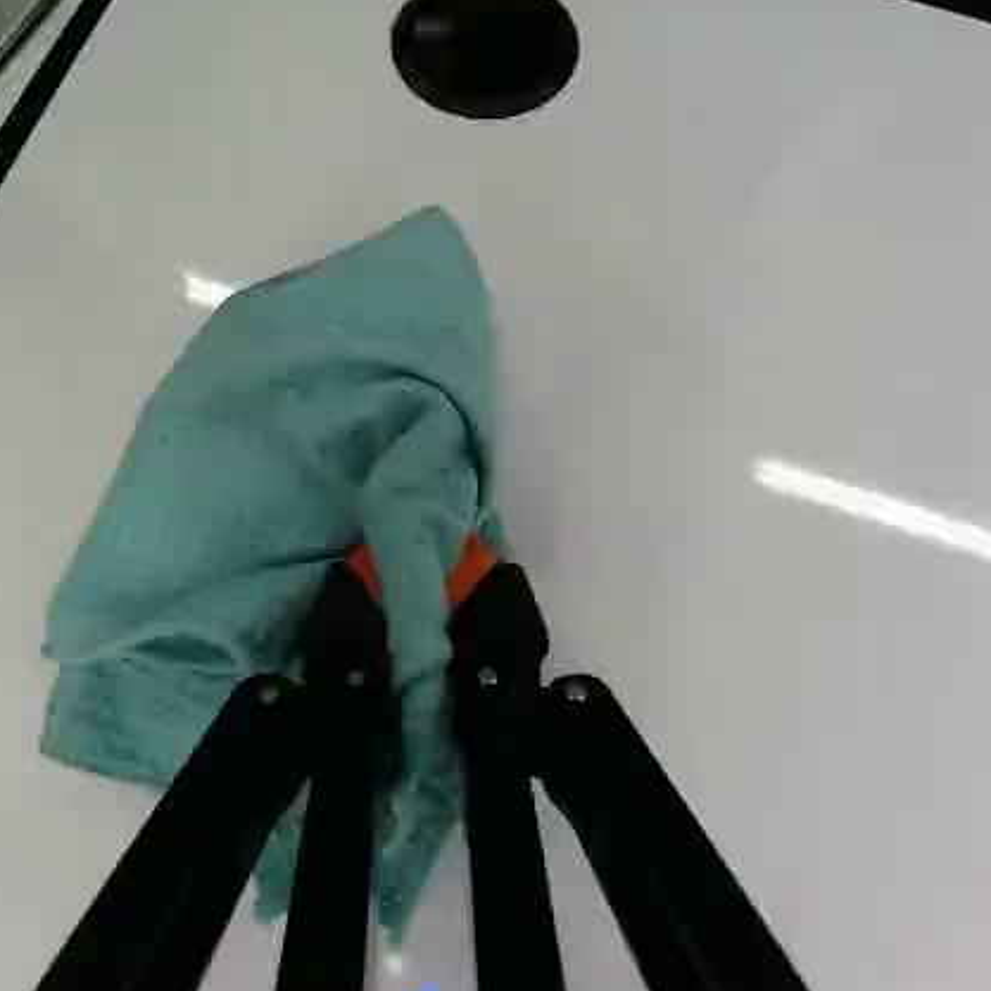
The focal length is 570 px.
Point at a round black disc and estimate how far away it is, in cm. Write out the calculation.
Position in the image: (485, 48)
Edge pixels: (390, 46), (578, 46)
Size in the image = 578 - 390 = 188 px
Physical size ~ 9.0 cm
Depth = focal length * physical size / size in the image = 570 * 9.0 / 188 = 27.3 cm
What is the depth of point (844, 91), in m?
0.262
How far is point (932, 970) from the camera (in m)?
0.174
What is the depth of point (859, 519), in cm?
21.2
